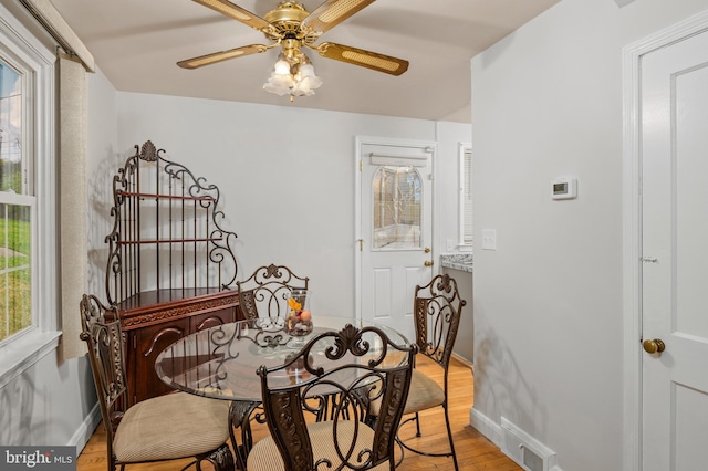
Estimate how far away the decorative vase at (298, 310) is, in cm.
211.1
